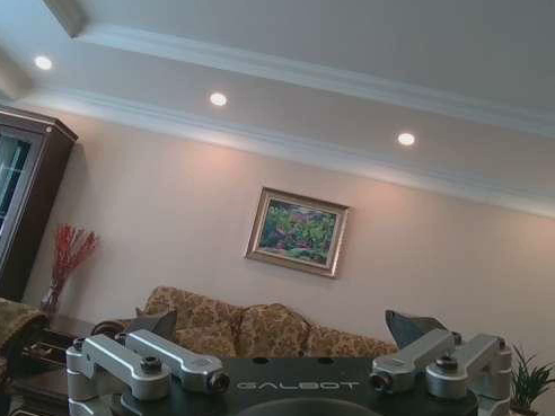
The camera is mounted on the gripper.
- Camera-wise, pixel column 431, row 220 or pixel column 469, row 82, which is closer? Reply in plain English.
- Between pixel column 431, row 220 and pixel column 469, row 82, the one that comes first in depth is pixel column 469, row 82.
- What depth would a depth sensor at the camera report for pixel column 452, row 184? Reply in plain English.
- Relative to the camera, pixel column 452, row 184 sits at a depth of 3.97 m.
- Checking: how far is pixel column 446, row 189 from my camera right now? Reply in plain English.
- The z-distance from the camera to pixel column 446, row 189 is 3.96 m.
